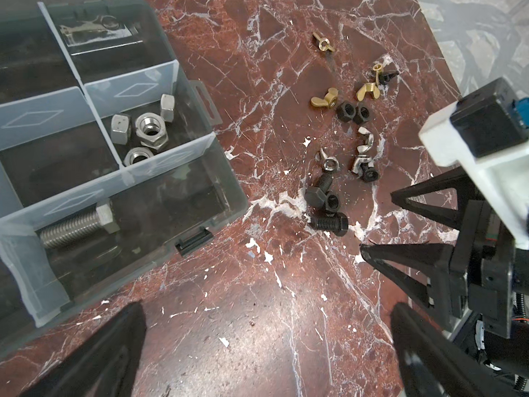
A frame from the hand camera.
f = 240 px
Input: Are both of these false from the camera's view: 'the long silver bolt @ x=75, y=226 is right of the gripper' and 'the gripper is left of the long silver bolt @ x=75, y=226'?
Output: Yes.
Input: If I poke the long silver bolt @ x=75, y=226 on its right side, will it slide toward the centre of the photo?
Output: No.
